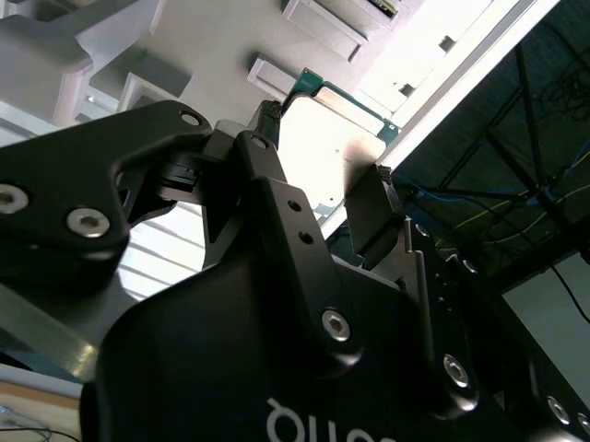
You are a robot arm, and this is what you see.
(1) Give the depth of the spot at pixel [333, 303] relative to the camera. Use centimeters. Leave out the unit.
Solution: 7.1
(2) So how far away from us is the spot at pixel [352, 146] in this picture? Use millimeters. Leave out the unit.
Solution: 150
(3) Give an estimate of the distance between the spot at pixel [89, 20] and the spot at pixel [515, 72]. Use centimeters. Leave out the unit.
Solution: 121.8
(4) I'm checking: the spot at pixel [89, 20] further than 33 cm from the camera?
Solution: No.
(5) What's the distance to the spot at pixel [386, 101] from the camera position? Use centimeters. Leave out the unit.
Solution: 28.4
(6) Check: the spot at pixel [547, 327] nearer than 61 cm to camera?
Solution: No.
